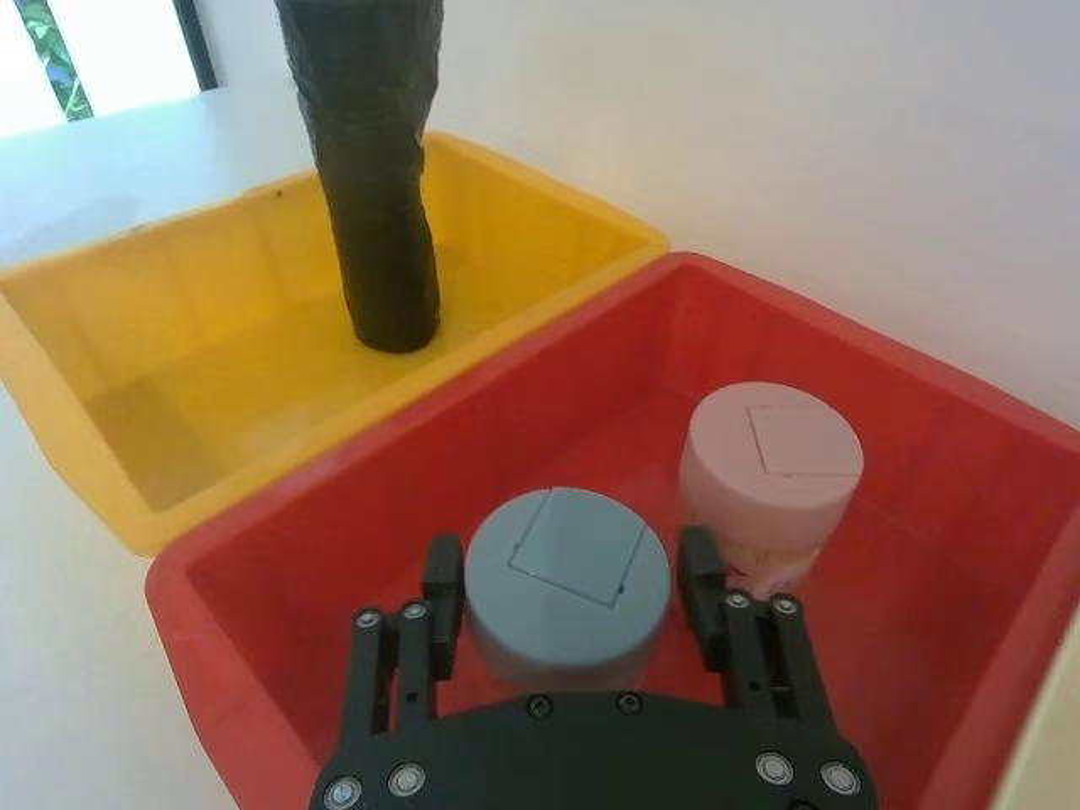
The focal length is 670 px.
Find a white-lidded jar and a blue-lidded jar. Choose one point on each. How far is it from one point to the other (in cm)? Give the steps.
White-lidded jar: at (768, 475), depth ~ 18.3 cm
Blue-lidded jar: at (567, 583), depth ~ 15.7 cm
Gap in the image plane ~ 6.1 cm
Depth gap = 18.3 - 15.7 = 2.6 cm
Straight-line distance = sqrt(gap in the image plane**2 + depth gap**2) = sqrt(6.1**2 + 2.6**2) = 6.6 cm
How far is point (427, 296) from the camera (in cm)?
34.7
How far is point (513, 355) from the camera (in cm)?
25.4
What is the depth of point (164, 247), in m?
0.32
